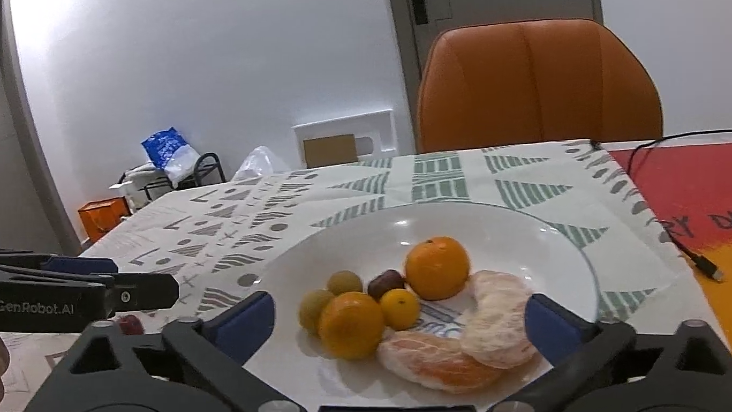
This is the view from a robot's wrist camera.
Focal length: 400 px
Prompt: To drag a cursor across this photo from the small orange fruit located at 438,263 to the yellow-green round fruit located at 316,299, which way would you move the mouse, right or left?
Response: left

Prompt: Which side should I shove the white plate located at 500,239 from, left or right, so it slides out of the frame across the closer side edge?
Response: left

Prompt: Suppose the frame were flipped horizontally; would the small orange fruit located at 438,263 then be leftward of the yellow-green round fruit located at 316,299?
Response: yes

